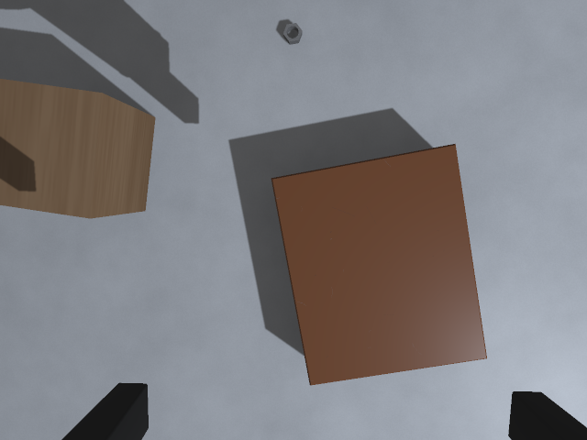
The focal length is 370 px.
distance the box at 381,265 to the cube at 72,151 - 6.3 inches.
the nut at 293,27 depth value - 8.4 inches.
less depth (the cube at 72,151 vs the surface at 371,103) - The cube at 72,151.
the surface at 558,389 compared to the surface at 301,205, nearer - The surface at 301,205.
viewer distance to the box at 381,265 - 7.7 inches.
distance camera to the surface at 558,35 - 8.3 inches.
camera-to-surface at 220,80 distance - 8.7 inches.
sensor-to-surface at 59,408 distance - 9.6 inches.
